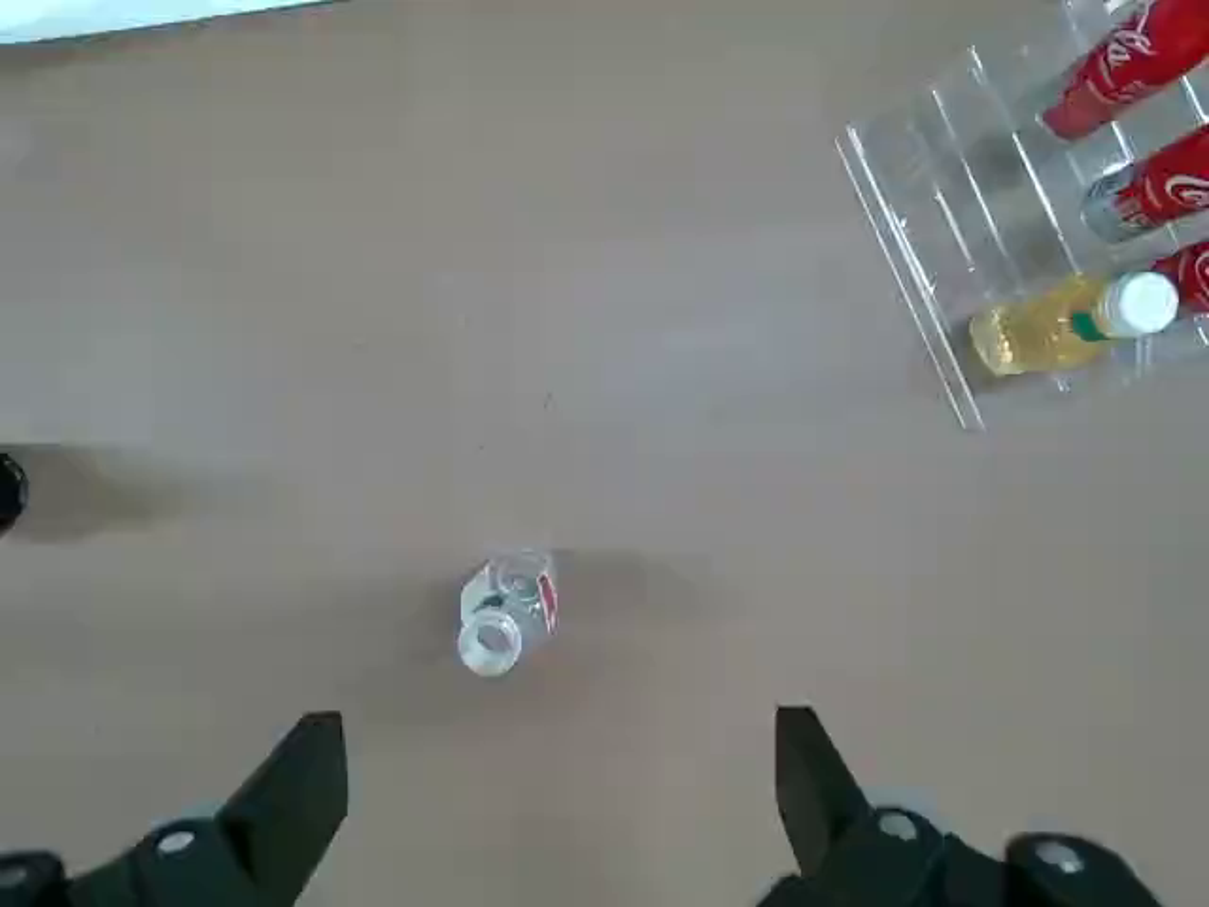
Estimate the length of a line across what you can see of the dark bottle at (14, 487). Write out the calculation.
Real size ≈ 5.9 cm
Opposite edges: (14, 460), (14, 524)
Size in pixels = 524 − 460 = 64 px
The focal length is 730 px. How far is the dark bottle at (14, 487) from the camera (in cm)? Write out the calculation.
Depth = focal length × real size ÷ size in pixels = 730 × 5.9 ÷ 64 = 67.3 cm
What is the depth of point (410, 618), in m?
0.673
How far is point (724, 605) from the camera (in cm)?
66.9
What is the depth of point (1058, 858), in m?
0.089
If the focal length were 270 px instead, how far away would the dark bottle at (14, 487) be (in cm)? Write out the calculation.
Depth = focal length × real size ÷ size in pixels = 270 × 5.9 ÷ 64 = 24.9 cm
